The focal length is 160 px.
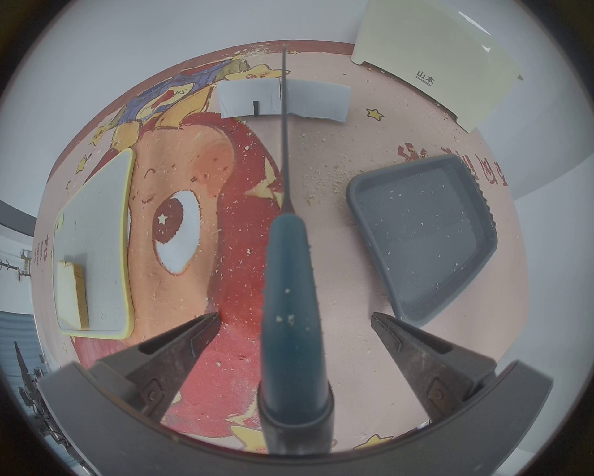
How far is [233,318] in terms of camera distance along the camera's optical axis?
0.296ft

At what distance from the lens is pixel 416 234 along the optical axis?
101 millimetres

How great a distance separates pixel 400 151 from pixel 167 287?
0.725ft

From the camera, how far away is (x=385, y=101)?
0.14 meters

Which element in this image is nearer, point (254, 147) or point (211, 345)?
point (211, 345)

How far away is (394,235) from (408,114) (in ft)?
0.54

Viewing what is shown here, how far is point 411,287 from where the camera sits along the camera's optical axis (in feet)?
0.30

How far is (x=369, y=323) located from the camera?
0.09 metres

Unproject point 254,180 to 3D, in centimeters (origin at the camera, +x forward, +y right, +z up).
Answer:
(11.0, -3.1, 4.1)

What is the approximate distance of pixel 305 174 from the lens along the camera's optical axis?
112mm

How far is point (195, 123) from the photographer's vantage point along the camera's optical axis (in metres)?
0.12

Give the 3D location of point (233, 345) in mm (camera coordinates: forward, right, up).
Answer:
(87, -40, -68)

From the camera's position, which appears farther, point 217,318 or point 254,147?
point 254,147

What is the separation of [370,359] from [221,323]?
0.10m

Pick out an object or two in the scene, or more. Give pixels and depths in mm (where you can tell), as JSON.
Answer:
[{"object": "small white holder", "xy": [315, 99], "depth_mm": 107}, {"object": "grey tray", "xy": [427, 235], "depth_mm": 101}, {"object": "knife", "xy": [292, 291]}]

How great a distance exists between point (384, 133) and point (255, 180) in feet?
0.42

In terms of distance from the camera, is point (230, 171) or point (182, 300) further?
point (230, 171)

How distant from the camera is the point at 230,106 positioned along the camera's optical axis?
0.360ft
